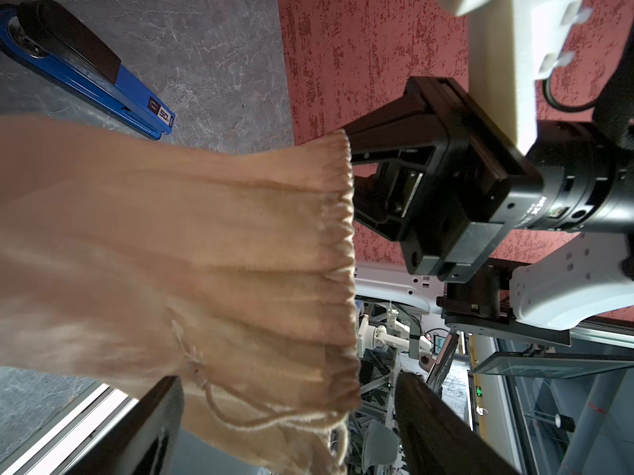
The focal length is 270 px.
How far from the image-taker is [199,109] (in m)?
0.388

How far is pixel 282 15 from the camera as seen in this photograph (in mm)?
634

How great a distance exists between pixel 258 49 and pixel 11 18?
39.7 cm

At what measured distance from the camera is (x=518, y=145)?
4.85 inches

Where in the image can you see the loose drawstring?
(261, 420)

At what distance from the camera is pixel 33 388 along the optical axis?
223mm

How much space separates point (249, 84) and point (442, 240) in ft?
1.606

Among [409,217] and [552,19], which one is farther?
[409,217]

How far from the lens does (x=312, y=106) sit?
0.697 metres

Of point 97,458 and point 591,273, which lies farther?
point 591,273

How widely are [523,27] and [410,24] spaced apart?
23.16 inches

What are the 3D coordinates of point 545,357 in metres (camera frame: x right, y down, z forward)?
(0.432, 0.214, 0.563)

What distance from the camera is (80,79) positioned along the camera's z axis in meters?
0.228

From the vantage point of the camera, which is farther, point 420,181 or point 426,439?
point 420,181

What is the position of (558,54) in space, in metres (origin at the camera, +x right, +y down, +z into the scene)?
(0.095, -0.068, 0.117)

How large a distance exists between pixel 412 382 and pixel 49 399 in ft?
1.127

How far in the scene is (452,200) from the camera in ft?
0.434

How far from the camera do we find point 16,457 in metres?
0.214
